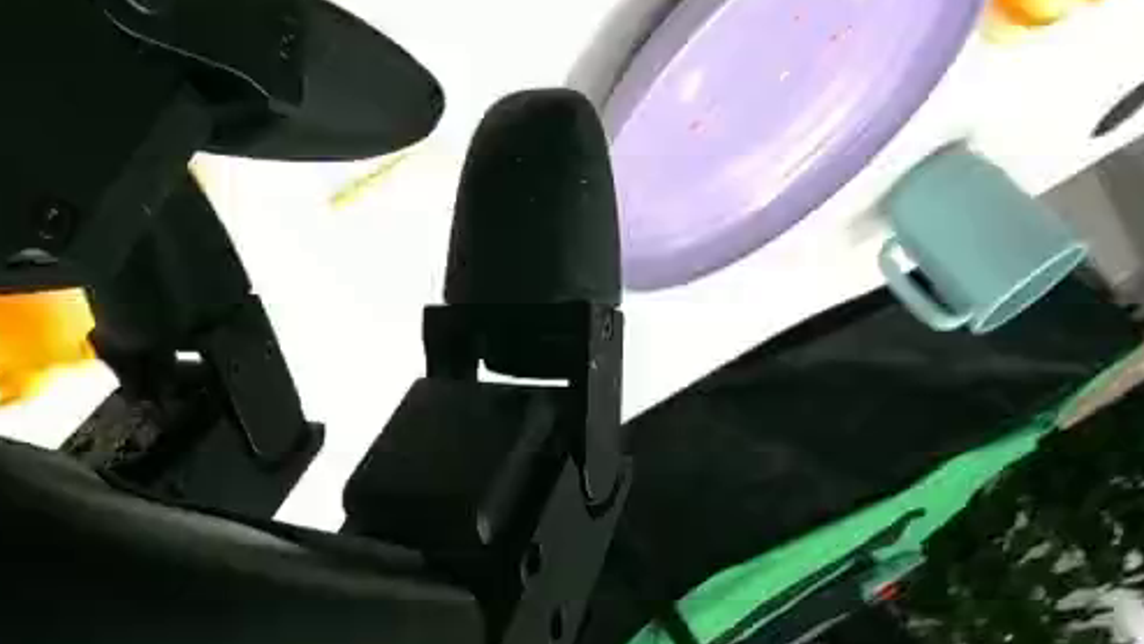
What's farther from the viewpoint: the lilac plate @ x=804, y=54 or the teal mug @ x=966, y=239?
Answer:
The teal mug.
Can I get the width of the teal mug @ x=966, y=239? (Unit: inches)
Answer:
Approx. 4.6 in.
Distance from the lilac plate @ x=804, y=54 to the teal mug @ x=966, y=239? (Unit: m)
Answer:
Approx. 0.222 m.
